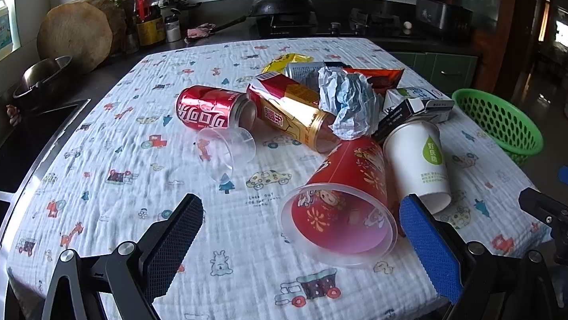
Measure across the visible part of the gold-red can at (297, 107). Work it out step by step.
Physical span ≈ 6.5 cm
Opposite edges: (283, 132), (308, 88)
Span in pixels = √((308 − 283)² + (132 − 88)²) = 51 px
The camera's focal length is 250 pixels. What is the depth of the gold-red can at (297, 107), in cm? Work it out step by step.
Distance = focal length × physical span ÷ span in pixels = 250 × 6.5 ÷ 51 = 31.9 cm
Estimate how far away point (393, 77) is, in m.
0.365
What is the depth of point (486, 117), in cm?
55.2
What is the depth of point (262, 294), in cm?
16.5
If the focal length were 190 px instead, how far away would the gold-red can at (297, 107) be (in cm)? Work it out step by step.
Distance = focal length × physical span ÷ span in pixels = 190 × 6.5 ÷ 51 = 24.2 cm
